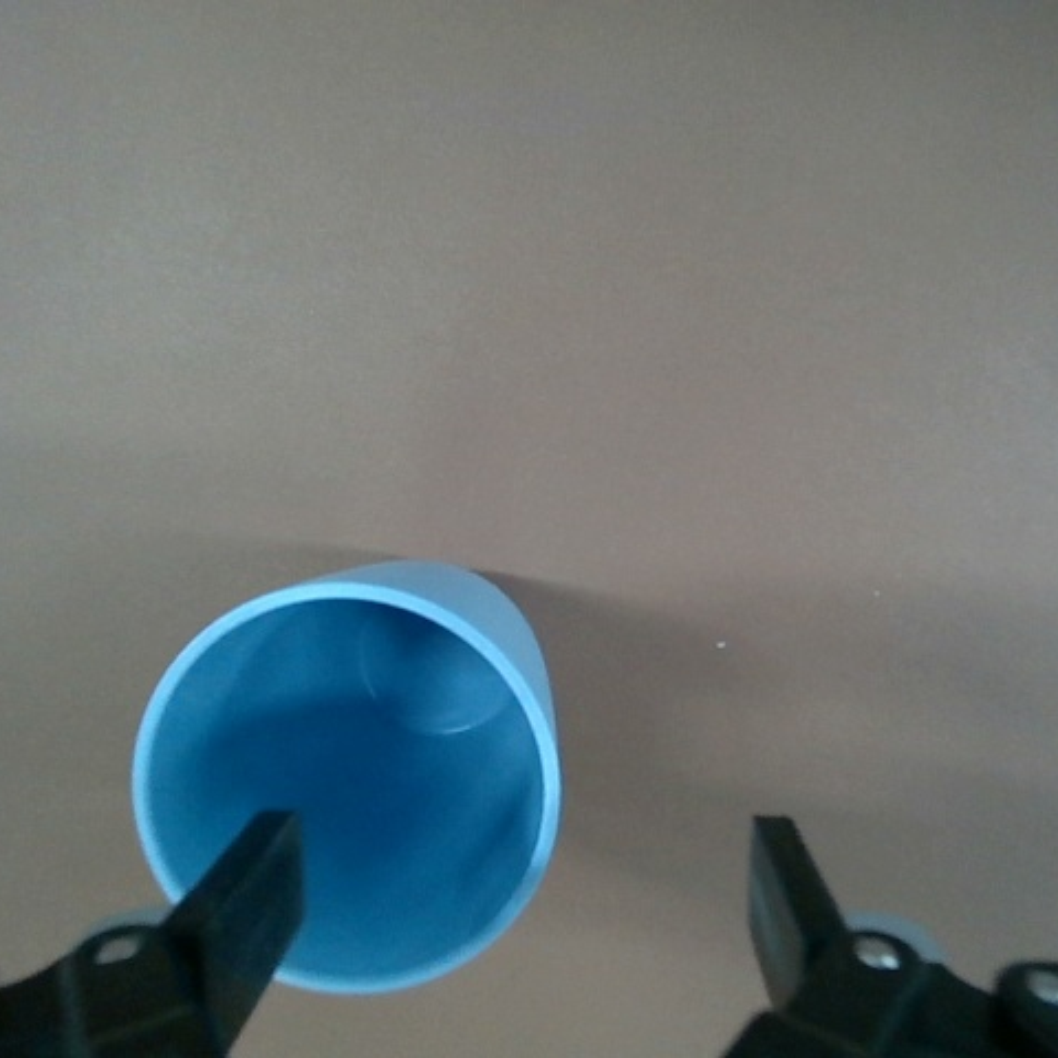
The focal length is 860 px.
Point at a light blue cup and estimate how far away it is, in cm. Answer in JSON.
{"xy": [371, 699], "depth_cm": 26.0}
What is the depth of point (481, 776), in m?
0.24
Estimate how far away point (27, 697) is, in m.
0.26
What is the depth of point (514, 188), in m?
0.25
